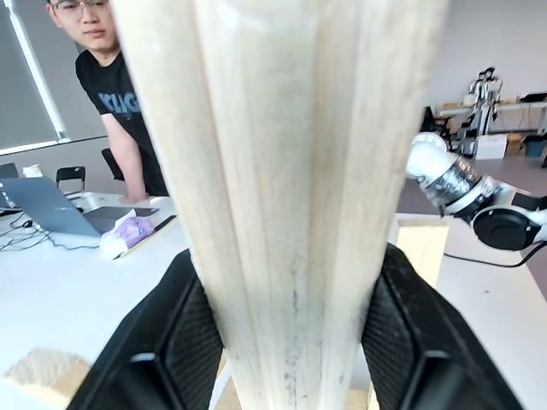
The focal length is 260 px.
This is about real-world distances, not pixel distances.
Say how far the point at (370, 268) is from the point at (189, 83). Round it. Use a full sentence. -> The point at (370, 268) and the point at (189, 83) are 5 cm apart.
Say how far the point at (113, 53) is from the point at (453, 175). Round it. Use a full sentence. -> The point at (113, 53) and the point at (453, 175) are 102 cm apart.
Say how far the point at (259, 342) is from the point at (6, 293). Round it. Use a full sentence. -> The point at (259, 342) and the point at (6, 293) are 86 cm apart.
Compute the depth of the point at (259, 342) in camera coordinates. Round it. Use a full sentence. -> From the viewpoint of this photo, the point at (259, 342) is 7 cm away.
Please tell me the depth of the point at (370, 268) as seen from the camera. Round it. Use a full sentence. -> In this image, the depth of the point at (370, 268) is roughly 6 cm.
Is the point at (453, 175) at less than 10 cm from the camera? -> no
